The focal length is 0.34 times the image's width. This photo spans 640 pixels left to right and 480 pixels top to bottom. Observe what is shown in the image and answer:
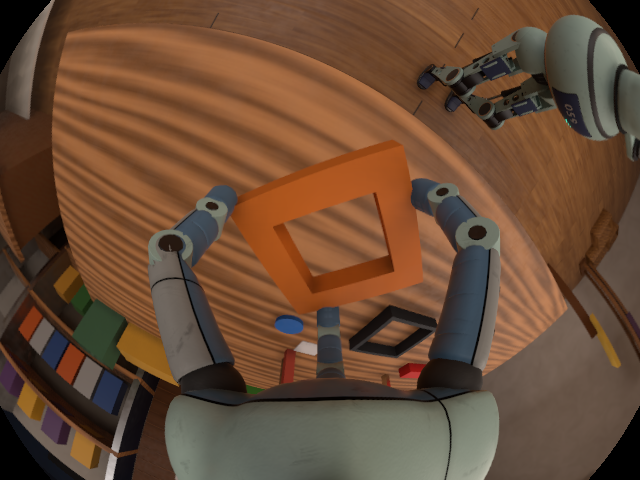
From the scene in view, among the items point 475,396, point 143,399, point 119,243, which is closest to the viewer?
point 475,396

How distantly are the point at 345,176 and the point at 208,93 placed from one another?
10.70 inches

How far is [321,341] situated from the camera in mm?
143

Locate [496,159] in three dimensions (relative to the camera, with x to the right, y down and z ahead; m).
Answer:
(1.151, -0.525, 1.018)

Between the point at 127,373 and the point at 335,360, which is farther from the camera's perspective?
the point at 127,373

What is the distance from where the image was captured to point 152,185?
303 millimetres

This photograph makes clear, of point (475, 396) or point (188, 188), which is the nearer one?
point (475, 396)

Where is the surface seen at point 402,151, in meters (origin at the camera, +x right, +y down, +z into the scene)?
(0.041, -0.044, 0.096)

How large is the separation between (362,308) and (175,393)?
3743 millimetres

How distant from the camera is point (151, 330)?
61.9cm

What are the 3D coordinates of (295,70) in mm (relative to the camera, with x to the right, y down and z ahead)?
(-31, -217, 217)

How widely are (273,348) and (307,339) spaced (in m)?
0.13

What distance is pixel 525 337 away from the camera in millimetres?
707

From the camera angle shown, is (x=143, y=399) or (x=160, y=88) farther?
(x=143, y=399)

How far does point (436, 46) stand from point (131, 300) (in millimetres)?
1747

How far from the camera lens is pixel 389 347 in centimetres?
57.4

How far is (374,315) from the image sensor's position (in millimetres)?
487

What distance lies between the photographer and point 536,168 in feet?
3.27

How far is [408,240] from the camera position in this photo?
0.13 meters

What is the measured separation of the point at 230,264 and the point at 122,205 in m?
0.28

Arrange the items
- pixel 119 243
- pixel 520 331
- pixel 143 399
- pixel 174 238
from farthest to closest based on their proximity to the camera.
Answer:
pixel 143 399 > pixel 520 331 > pixel 119 243 > pixel 174 238

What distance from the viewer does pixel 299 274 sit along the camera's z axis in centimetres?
14.2

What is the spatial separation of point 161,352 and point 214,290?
531 mm
